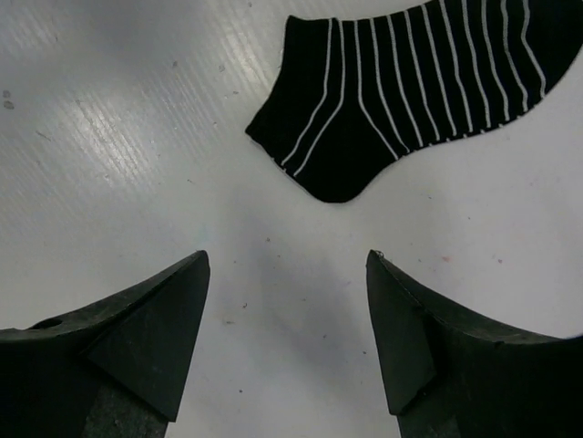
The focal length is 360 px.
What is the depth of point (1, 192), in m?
0.184
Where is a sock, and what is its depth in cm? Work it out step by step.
Position in the image: (371, 91)
Endpoints: (255, 116), (557, 81)
Apparent span = √((557 - 255)² + (116 - 81)²) = 304 px
Real span ≈ 18.5 cm
Depth = focal length × real span / apparent span = 360 × 18.5 / 304 = 21.9 cm
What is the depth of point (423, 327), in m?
0.079
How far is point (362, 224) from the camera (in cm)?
22.0
